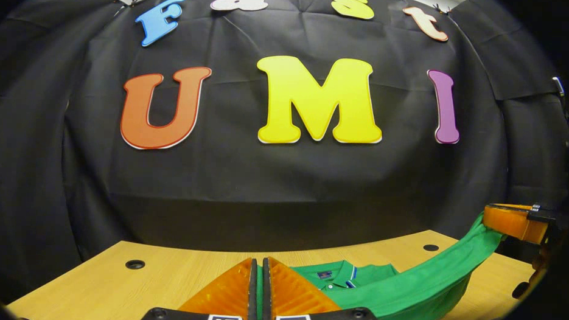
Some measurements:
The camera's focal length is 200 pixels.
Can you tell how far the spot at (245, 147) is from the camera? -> Roughly 50.7cm from the viewpoint.
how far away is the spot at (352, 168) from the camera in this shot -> Somewhere near 54.1cm.
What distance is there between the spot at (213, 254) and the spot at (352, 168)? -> Just about 48.1cm.
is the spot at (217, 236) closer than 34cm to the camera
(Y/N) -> N
